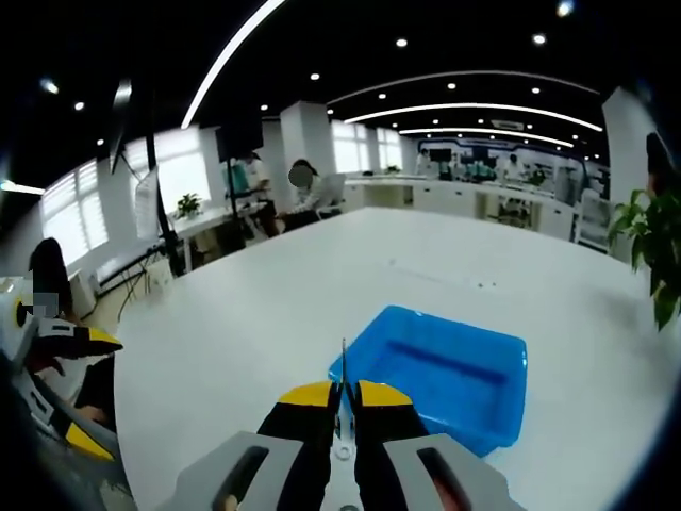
Tell me the distance from the viewpoint to the surface at column 444, row 95. (Unit: meters) -> 3.12
Tell me the distance between the camera and the surface at column 398, row 124. (Unit: meters) -> 5.18
Check whether the surface at column 321, row 250 lies at a greater depth than the surface at column 265, row 154. Yes or no? -> no
